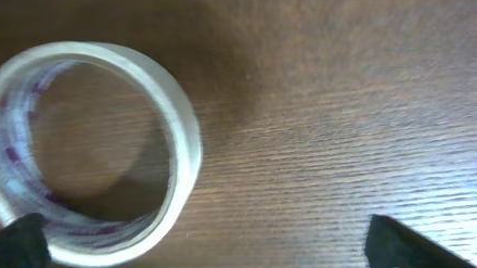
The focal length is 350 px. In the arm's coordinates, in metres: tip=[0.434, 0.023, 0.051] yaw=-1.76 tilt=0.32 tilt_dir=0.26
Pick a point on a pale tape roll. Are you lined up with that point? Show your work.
Pale tape roll: at (93, 243)
Where the gripper would land: (230, 162)
Gap right in the image ≈ -0.058 m
Gap up in the image ≈ -0.034 m
Image right, in the arm's axes = (cos(yaw), sin(yaw)) = (cos(-1.76), sin(-1.76)) = (-0.188, -0.982)
Image up, in the arm's axes = (-sin(yaw), cos(yaw)) = (0.982, -0.188)
Move = gap right × image right + gap up × image up = -0.058 × (-0.188, -0.982) + (-0.034) × (0.982, -0.188) = (-0.022, 0.063) m
New position = tip + move = (0.434, 0.023) + (-0.022, 0.063) = (0.412, 0.086) m
Length of the move = √((-0.022)² + 0.063²) = 0.067 m
Lined up (within 0.02 m)? 0.067 ≥ 0.02, so no
